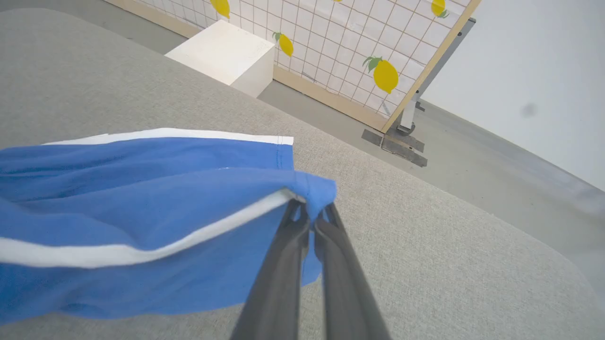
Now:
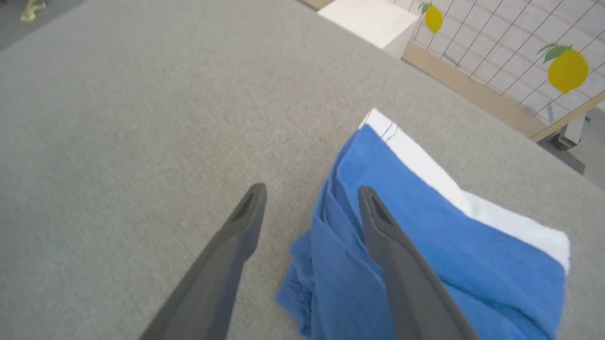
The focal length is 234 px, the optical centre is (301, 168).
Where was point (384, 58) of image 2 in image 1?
[201, 83]
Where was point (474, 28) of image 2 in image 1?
[316, 50]
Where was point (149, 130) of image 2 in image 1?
out of view
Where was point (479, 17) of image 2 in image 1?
[317, 41]
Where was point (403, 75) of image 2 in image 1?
[213, 95]
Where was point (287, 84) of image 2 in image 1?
[102, 114]
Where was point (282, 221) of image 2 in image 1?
hidden
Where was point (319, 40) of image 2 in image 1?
[140, 74]
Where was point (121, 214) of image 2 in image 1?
out of view
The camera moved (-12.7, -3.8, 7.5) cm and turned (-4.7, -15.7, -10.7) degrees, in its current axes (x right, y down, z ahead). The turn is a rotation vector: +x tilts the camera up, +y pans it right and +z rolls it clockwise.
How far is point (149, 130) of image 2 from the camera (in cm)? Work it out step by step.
Match in image 1: out of view, so can't triangulate
Depth by eye: about 21.7 cm
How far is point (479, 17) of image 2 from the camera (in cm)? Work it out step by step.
Match in image 1: (317, 41)
Lens distortion: too large to triangulate
Depth by eye: about 54.3 cm
